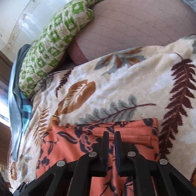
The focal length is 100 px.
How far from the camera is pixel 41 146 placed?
195 millimetres

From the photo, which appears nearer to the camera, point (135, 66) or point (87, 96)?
point (135, 66)

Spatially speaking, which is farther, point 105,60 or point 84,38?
point 84,38

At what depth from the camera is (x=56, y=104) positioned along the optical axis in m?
0.342

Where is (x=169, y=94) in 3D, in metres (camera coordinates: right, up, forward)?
(0.131, 0.009, 0.155)

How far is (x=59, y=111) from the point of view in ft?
0.999

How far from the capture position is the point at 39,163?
161 mm

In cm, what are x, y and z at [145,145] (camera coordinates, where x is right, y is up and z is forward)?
(5.7, -5.7, 10.6)

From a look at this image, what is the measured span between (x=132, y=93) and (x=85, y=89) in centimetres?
13.5

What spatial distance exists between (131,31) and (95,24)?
0.396ft

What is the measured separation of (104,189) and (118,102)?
6.42 inches

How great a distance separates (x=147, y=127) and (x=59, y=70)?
0.427 meters

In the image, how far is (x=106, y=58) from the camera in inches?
11.37

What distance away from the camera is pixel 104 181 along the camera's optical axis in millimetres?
96

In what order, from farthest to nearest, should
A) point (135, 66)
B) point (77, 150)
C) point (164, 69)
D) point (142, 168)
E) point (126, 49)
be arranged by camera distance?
point (126, 49) → point (135, 66) → point (164, 69) → point (77, 150) → point (142, 168)

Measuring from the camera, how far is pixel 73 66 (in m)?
0.438

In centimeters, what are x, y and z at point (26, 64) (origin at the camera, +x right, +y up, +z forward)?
(-35.6, 16.8, 39.6)

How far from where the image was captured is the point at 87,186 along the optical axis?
45 mm

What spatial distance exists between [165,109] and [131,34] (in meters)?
0.253

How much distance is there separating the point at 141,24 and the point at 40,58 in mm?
371

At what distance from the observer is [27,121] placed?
413 mm

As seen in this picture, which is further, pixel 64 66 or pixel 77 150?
pixel 64 66

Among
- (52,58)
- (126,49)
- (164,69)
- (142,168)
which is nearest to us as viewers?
(142,168)
